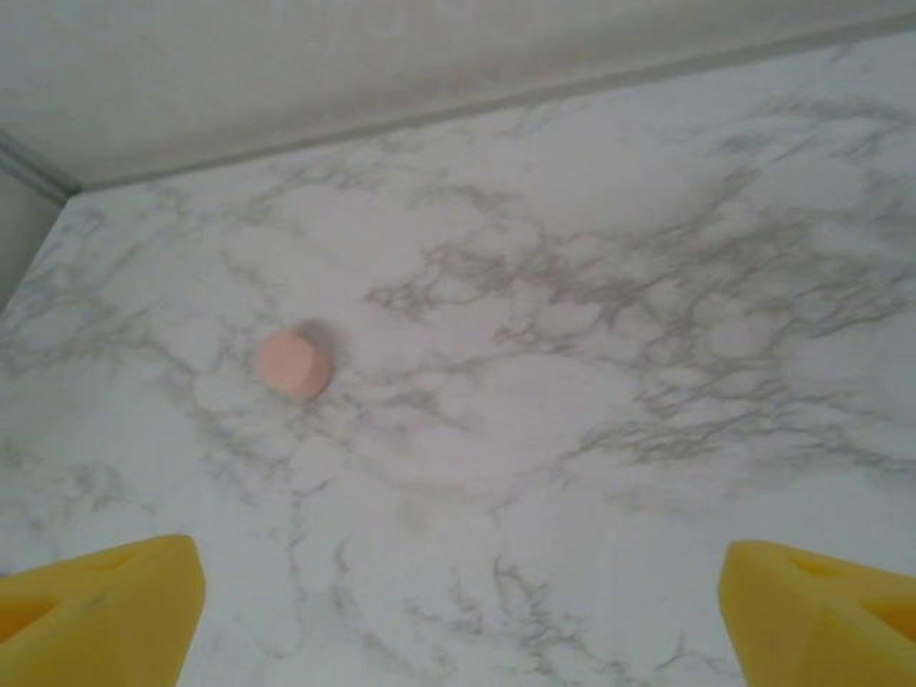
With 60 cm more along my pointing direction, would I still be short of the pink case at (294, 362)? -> no
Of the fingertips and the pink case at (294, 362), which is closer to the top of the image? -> The pink case at (294, 362) is nearer the top of the image than the fingertips.
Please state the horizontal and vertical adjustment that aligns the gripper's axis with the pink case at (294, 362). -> You'd move 115 mm left and 105 mm down.
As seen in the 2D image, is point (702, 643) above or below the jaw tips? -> In the 2D image, point (702, 643) is below the jaw tips.
